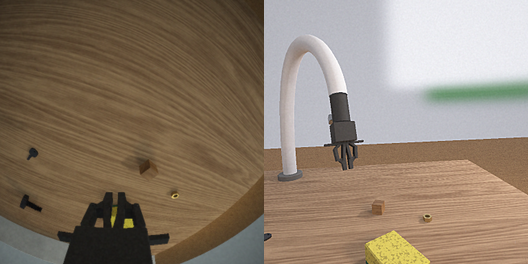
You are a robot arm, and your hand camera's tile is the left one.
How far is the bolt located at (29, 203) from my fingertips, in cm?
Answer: 35.1
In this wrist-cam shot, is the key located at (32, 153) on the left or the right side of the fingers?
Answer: left
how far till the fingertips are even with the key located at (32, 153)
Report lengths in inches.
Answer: 4.4
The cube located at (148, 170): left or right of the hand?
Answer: right
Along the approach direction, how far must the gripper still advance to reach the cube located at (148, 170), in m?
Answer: 0.095
